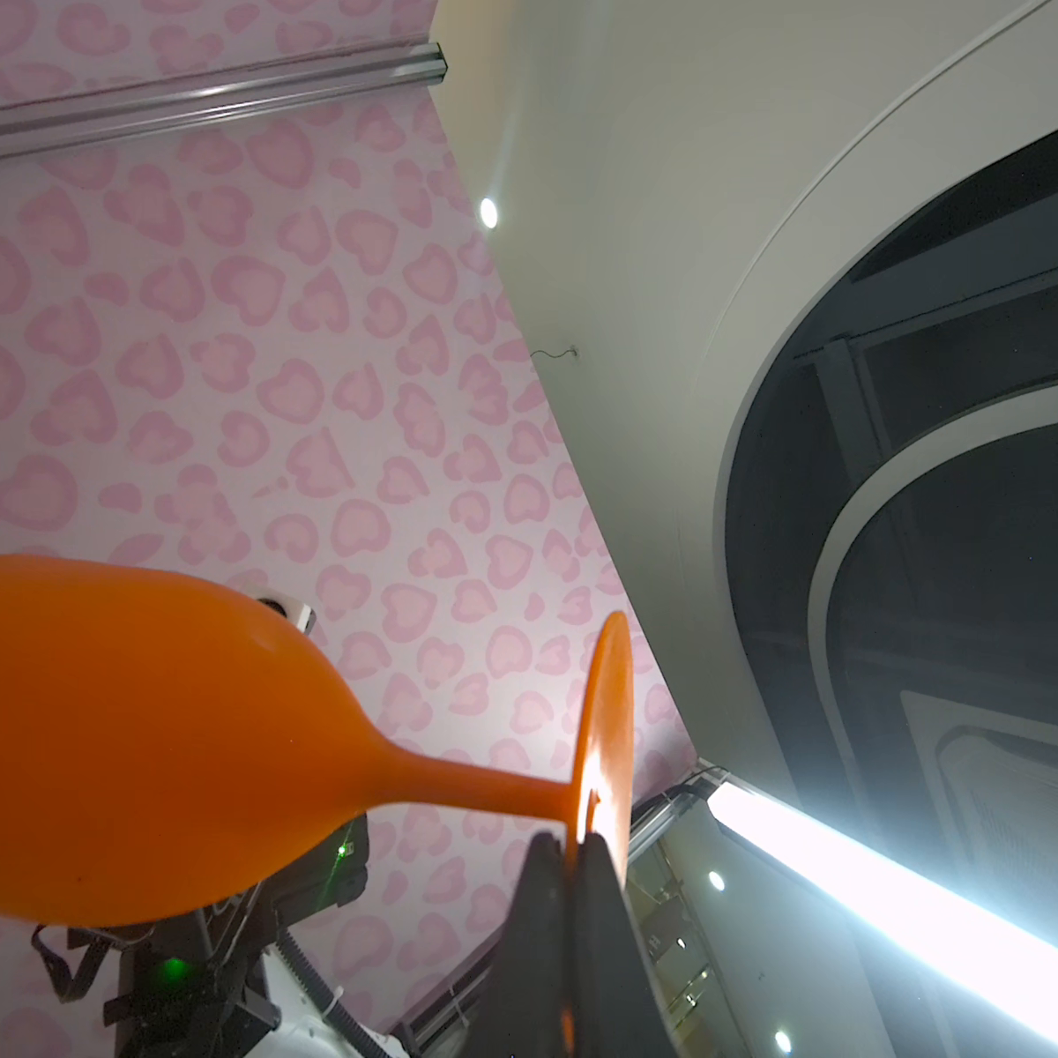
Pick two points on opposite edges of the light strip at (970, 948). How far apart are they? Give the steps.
True size ≈ 6.9 cm
Edge pixels: (953, 982), (989, 913)
Size in pixels = √((989 − 953)² + (982 − 913)²) = 78 px
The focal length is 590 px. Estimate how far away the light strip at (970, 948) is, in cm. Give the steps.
Depth = focal length × true size ÷ size in pixels = 590 × 6.9 ÷ 78 = 52.2 cm
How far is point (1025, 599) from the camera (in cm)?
180.4
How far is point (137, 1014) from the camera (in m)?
0.29
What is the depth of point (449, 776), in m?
0.12
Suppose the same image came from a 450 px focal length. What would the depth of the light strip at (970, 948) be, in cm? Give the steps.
Depth = focal length × true size ÷ size in pixels = 450 × 6.9 ÷ 78 = 39.8 cm
